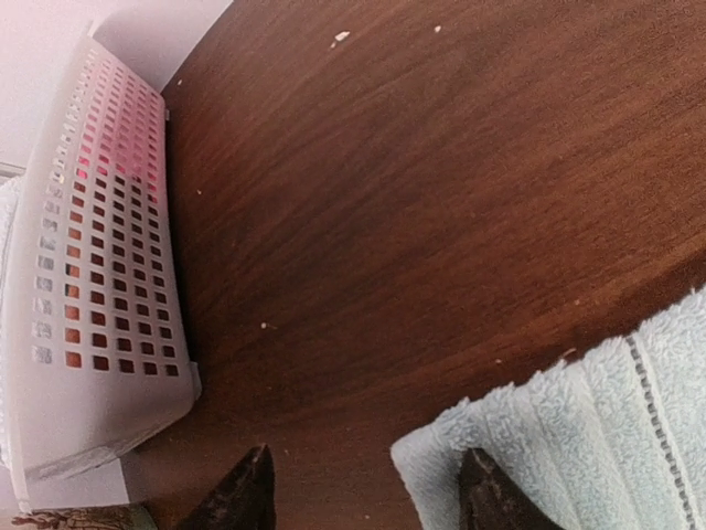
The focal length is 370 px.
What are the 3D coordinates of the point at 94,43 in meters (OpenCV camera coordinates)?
(-0.211, -0.183, 0.199)

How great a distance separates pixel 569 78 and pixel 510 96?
0.81 inches

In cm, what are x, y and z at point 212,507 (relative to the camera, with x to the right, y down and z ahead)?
(-3.1, 4.7, 6.2)

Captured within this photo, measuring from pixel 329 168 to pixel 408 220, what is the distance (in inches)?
1.81

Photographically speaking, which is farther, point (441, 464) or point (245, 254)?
point (245, 254)

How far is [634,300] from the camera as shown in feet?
0.25

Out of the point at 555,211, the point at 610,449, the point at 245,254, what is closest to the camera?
the point at 610,449

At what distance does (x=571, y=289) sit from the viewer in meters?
0.09

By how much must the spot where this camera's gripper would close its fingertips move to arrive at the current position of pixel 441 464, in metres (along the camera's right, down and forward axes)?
(0.022, 0.001, 0.004)

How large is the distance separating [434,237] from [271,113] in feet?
0.39

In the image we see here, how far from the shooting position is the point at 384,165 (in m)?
0.13

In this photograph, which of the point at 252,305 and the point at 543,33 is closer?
the point at 543,33

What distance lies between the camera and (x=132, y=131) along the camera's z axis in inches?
8.54

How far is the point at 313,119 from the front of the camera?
0.513 ft

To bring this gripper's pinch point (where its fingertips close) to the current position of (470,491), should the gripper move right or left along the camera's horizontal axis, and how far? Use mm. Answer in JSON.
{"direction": "right", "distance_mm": 26}

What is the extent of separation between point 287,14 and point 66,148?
15.3 centimetres

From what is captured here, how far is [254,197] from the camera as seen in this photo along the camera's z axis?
0.575 ft

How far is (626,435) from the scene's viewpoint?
0.07m

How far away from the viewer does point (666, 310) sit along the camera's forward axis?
7.0 centimetres

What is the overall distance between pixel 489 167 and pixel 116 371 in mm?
167

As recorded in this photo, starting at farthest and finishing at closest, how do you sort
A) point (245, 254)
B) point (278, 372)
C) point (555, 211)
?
point (245, 254), point (278, 372), point (555, 211)

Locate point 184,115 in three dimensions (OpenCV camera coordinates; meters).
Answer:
(-0.142, -0.128, 0.255)

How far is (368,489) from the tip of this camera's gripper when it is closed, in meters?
0.03

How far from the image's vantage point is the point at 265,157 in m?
0.17

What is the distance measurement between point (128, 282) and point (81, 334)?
44mm

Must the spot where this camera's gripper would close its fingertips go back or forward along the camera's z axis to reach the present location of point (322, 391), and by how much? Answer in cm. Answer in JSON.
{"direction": "forward", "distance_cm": 4.1}

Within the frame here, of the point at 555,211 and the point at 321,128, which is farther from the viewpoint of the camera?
the point at 321,128
